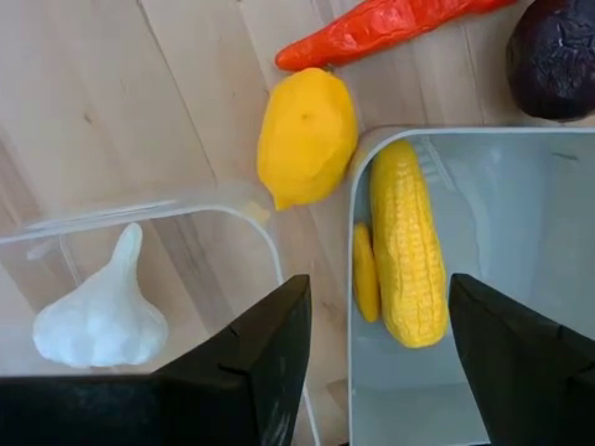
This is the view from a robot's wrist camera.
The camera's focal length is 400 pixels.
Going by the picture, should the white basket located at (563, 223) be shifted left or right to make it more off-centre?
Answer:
right
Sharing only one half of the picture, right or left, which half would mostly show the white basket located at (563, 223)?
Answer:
right
